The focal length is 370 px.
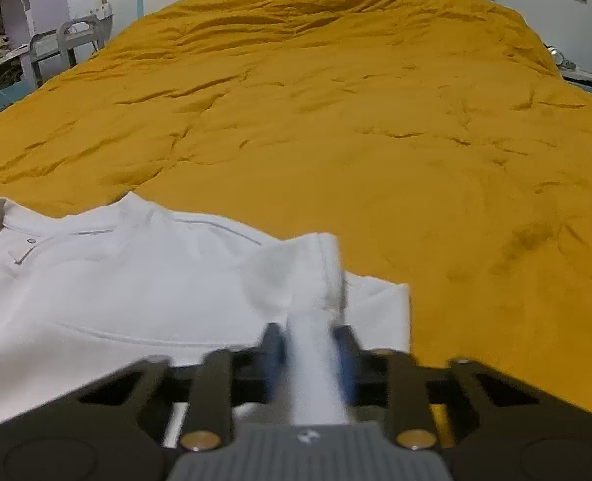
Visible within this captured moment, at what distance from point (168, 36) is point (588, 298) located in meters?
1.347

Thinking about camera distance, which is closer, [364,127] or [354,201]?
[354,201]

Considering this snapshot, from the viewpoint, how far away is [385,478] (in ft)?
0.160

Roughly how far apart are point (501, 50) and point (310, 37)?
0.581 meters

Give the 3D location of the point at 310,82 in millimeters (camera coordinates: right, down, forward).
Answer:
(23, -273, 597)

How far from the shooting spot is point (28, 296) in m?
0.162

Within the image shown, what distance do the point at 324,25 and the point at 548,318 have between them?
118.7 centimetres

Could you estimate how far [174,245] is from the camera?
19.7 cm

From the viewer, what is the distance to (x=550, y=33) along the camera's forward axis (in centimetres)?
119.0

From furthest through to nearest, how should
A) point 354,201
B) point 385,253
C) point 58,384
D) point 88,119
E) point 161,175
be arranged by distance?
1. point 88,119
2. point 161,175
3. point 354,201
4. point 385,253
5. point 58,384

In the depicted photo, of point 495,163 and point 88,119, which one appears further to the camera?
point 88,119

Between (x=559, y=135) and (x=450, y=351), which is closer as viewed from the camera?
(x=450, y=351)

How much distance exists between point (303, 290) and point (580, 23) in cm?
191.3

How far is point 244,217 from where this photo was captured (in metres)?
0.256

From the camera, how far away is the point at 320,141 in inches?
14.09

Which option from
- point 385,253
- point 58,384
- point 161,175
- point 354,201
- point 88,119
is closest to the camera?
point 58,384

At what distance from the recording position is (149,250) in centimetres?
19.5

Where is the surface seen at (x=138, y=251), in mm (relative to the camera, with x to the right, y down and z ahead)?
(-89, 6, 195)

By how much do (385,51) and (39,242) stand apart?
34.58 inches

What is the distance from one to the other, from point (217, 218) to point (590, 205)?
0.292 meters

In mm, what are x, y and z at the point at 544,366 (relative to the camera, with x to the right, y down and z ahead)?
(111, 56, 132)

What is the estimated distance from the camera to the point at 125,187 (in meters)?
0.331

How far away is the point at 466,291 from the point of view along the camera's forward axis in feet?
0.577
